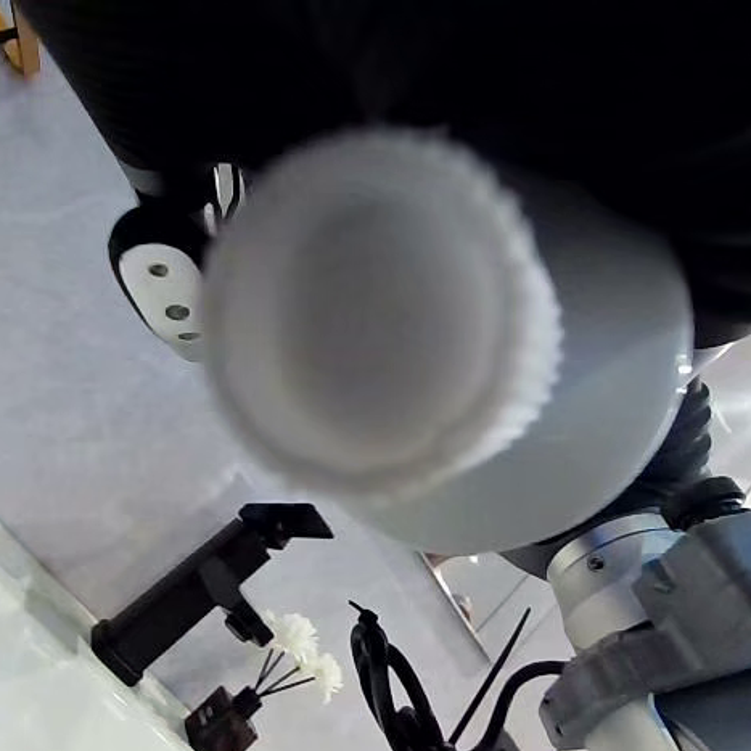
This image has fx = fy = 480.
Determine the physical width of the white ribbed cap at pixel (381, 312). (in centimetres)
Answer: approximately 4.5 cm
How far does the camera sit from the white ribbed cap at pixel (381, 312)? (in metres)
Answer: approximately 0.060 m
